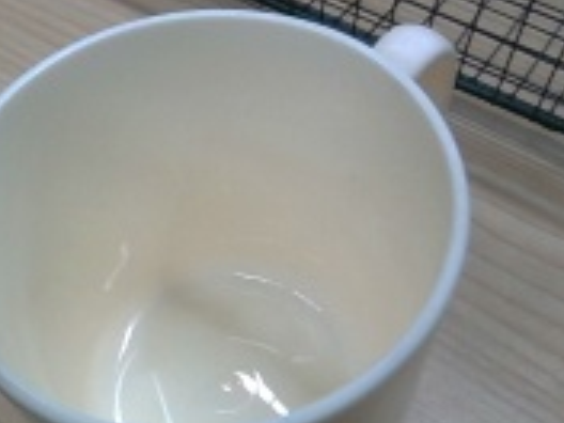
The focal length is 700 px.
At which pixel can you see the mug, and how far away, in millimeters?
[206, 270], 191 millimeters

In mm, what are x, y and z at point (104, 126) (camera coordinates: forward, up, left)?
(134, 17, 35)

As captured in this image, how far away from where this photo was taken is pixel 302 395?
0.579 feet

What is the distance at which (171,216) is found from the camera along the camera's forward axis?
0.545 ft

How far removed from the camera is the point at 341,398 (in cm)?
8.5

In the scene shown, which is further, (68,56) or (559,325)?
(559,325)

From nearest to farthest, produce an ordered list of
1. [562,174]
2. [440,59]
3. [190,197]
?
1. [440,59]
2. [190,197]
3. [562,174]

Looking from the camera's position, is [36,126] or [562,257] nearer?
[36,126]

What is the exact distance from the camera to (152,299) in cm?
19.2

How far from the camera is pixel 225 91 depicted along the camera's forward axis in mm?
138

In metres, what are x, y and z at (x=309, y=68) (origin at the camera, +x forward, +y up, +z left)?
(0.129, 0.026, -0.005)

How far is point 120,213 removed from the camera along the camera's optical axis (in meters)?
0.155

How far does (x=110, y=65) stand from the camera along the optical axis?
4.99 inches

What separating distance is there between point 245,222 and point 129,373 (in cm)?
5.2

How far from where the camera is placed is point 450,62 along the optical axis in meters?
0.146

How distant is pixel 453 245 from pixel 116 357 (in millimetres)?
113

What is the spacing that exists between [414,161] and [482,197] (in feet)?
0.333

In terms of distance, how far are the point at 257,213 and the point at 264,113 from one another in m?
0.034
